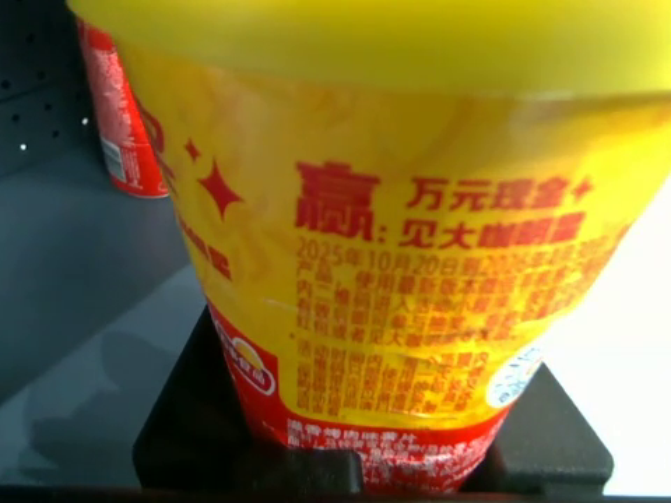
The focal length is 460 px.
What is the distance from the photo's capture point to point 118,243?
0.983ft

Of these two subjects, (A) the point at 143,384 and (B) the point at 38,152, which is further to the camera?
(B) the point at 38,152

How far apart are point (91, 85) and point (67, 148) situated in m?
0.096

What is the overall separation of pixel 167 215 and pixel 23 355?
0.441ft

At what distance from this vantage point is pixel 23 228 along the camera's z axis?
28.6 centimetres

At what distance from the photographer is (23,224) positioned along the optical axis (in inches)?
11.33

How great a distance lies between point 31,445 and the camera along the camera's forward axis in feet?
0.676

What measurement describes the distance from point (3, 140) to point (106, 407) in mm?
198

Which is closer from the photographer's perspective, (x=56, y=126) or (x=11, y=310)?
(x=11, y=310)

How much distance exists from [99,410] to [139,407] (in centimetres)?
1.9

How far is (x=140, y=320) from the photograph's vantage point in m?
0.267

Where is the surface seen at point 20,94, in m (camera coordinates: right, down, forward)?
(-0.208, -0.104, 0.288)

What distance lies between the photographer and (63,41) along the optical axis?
29.6 centimetres

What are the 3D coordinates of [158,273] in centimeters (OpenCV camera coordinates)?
(-11.6, 1.4, 29.4)

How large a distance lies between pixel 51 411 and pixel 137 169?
162 mm

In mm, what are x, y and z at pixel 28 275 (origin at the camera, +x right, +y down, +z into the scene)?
(-185, 15, 264)

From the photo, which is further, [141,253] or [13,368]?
[141,253]

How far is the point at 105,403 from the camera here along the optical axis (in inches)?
9.04

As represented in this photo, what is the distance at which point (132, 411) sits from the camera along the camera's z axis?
23.1cm

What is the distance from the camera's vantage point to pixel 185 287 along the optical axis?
0.962 ft

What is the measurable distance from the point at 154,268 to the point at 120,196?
7.3 cm
